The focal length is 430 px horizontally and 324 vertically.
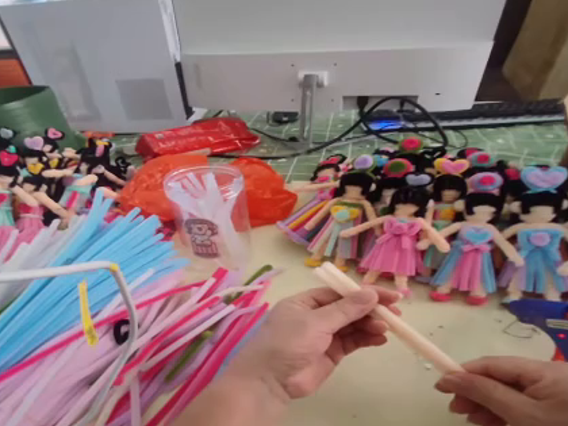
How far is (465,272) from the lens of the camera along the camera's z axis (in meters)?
0.44

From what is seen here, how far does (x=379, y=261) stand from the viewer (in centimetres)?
45.5

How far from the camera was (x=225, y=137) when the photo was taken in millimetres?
876

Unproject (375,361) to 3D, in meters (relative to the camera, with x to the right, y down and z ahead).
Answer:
(0.083, 0.179, 0.373)

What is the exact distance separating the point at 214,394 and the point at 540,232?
362mm

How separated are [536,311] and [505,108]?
0.78 metres

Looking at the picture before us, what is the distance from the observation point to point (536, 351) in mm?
379

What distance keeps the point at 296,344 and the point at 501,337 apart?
0.791 feet

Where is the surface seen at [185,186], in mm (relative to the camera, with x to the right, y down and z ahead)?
(-111, -38, 478)

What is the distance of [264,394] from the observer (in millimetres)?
250

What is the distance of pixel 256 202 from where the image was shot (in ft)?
1.92

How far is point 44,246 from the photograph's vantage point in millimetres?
438

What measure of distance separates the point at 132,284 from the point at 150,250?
0.188ft

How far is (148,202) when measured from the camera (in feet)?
1.83

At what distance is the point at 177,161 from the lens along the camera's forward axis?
2.185ft

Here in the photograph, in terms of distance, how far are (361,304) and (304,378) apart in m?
0.08

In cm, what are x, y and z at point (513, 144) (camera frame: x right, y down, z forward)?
(40.8, -15.6, 86.1)
